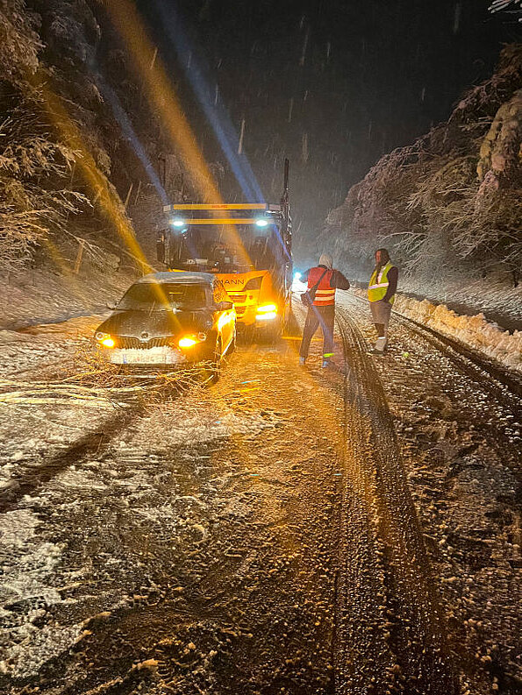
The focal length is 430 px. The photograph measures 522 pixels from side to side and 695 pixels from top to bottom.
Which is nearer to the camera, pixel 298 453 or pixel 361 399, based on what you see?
pixel 298 453

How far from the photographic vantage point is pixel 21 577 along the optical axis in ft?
7.57

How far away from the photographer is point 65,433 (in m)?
4.40

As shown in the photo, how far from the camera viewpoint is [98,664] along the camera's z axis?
1.83m

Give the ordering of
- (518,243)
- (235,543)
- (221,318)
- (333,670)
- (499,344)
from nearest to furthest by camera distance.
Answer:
(333,670) → (235,543) → (221,318) → (499,344) → (518,243)

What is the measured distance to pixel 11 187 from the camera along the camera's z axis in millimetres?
10305

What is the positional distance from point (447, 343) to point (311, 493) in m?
7.87

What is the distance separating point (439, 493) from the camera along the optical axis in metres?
3.30

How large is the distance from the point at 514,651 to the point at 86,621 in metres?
2.00

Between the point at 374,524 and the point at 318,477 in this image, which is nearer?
the point at 374,524

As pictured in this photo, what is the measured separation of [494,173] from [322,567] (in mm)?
13848

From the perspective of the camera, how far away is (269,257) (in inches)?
396

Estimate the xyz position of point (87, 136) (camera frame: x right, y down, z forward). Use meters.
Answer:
(-5.91, -7.20, 14.49)

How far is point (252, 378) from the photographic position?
6.61m

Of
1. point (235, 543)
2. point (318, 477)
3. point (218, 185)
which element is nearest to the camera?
point (235, 543)

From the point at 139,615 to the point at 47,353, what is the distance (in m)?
6.69

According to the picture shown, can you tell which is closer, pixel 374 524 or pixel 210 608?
pixel 210 608

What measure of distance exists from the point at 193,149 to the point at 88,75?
17.4 m

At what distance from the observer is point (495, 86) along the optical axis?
14703 mm

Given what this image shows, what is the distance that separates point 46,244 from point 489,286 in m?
20.7

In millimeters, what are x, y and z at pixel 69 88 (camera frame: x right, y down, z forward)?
(-7259, -9856, 16156)

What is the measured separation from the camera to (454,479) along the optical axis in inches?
139

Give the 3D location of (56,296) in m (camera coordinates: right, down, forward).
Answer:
(-7.13, -1.77, 14.84)
